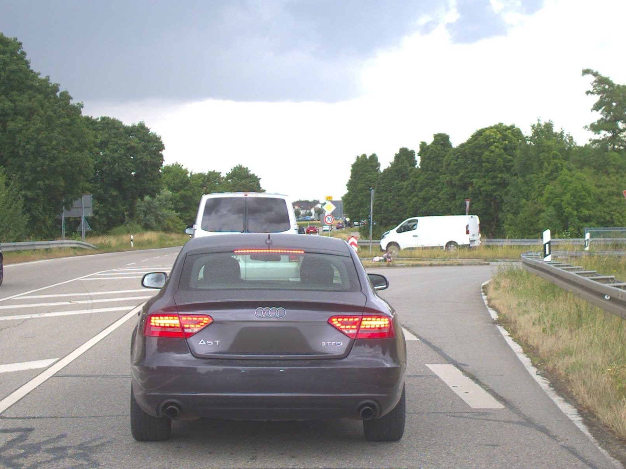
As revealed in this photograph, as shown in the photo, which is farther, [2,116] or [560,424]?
[2,116]

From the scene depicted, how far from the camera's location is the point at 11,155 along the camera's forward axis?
234ft

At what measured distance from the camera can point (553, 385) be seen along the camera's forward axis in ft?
40.4

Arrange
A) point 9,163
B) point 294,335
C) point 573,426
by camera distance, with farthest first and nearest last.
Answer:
point 9,163, point 573,426, point 294,335

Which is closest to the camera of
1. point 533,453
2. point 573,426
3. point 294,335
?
point 294,335

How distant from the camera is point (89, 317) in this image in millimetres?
20428

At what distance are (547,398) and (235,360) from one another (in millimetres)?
4302

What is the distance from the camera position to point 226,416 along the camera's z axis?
26.5 ft

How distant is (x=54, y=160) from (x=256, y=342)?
62.2 meters

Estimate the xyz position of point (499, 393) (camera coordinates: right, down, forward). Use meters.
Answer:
(1.65, 1.40, 11.88)

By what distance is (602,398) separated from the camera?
1082 cm

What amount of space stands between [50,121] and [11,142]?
2329 millimetres

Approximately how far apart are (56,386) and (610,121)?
6607cm

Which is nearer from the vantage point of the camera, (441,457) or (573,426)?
(441,457)

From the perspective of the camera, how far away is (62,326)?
739 inches

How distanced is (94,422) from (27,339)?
694 centimetres

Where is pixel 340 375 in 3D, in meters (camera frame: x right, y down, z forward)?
(0.17, 0.84, 8.04)

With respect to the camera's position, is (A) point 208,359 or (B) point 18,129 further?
(B) point 18,129

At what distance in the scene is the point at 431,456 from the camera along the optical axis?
866 centimetres

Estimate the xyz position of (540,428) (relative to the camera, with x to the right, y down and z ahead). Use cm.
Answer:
(164, 140, 974)

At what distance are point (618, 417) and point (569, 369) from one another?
313 centimetres

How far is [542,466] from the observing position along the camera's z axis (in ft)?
27.2

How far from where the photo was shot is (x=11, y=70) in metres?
71.0
